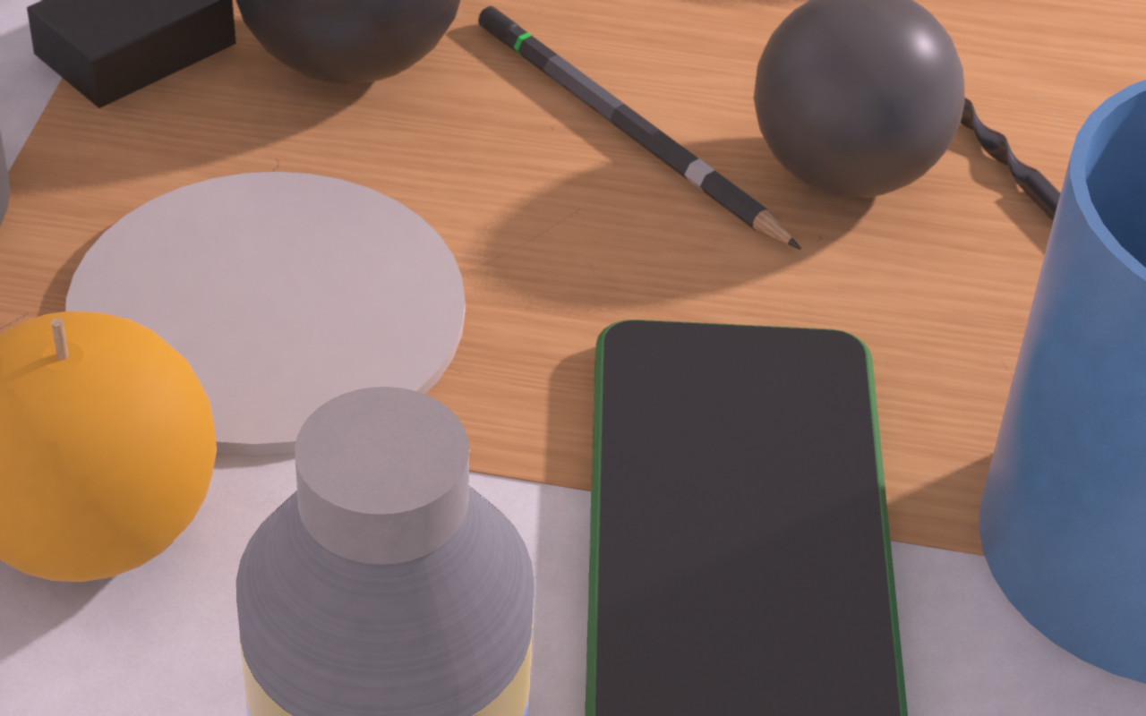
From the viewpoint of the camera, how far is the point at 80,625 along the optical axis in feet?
1.63

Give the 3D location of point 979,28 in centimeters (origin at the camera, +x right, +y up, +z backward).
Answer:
(12.4, 10.0, -67.1)

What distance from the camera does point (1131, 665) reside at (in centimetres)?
49.4

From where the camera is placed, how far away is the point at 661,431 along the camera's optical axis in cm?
53.4

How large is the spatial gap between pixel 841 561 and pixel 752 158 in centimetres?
15.5

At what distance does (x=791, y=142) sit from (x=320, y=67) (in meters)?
0.13

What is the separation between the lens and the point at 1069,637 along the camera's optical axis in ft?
1.64

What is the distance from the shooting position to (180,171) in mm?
608

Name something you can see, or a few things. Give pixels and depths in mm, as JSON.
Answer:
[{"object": "coaster", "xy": [281, 295], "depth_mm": 568}, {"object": "bottle", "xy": [385, 575], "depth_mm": 381}]

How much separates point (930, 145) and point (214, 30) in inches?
8.25

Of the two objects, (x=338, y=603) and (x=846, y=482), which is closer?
(x=338, y=603)

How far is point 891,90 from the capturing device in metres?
0.57

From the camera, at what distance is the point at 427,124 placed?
62.7 centimetres

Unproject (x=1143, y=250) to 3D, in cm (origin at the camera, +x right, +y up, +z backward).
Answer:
(13.2, 2.5, -51.2)

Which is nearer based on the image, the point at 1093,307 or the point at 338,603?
the point at 338,603

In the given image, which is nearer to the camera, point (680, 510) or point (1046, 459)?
point (1046, 459)

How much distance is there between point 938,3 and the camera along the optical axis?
0.68 meters

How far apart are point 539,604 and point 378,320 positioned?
0.318 feet
